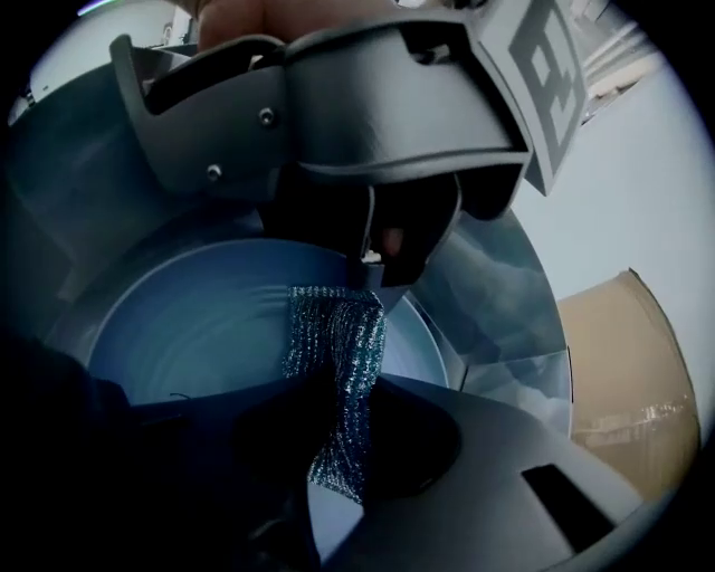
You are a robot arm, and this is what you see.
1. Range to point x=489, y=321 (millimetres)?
142 millimetres
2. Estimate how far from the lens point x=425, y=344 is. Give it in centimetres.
13.0 centimetres
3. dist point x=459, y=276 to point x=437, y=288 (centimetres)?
2.8 centimetres
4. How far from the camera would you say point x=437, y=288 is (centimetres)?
16.1 centimetres
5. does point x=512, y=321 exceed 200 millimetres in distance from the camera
No
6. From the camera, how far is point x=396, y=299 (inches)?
4.2 inches
